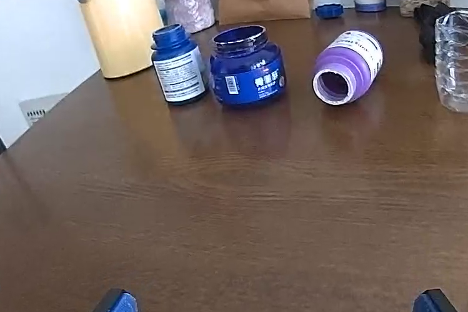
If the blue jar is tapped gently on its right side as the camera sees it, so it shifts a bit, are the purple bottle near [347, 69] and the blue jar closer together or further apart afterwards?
Further apart
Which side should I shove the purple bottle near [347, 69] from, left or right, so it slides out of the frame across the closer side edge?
Left
